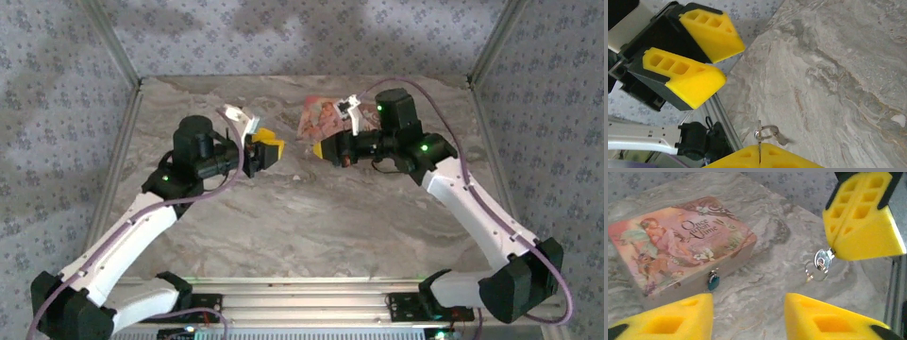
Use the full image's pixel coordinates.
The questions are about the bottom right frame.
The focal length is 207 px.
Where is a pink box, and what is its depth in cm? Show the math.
Position in the image: (680, 243)
Endpoints: (626, 267), (749, 228)
Size in pixels = √((749 − 626)² + (267 − 228)²) = 129 px
Real size ≈ 24.6 cm
Depth = focal length × real size / size in pixels = 207 × 24.6 / 129 = 39.5 cm
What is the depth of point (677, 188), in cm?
65.8
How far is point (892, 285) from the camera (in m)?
0.549
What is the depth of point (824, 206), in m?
0.762
